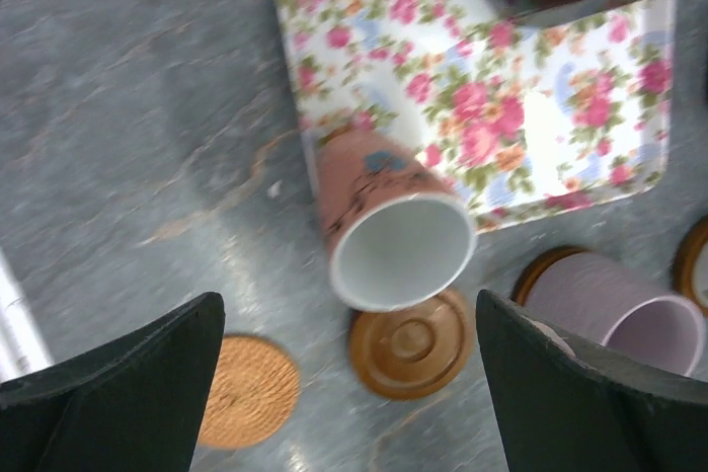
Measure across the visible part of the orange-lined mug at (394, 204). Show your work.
Real size: about 10.3 cm
Endpoints: (384, 137), (411, 305)
Size in pixels = sqrt((411 - 384)^2 + (305 - 137)^2) = 170 px
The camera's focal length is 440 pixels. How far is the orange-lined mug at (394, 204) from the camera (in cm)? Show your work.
Distance from the camera = focal length * real size / size in pixels = 440 * 10.3 / 170 = 26.7 cm
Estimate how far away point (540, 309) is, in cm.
35.5
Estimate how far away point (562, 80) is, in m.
0.340
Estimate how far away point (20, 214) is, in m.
0.281
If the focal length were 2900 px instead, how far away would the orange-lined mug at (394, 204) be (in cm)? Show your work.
Distance from the camera = focal length * real size / size in pixels = 2900 * 10.3 / 170 = 175.7 cm
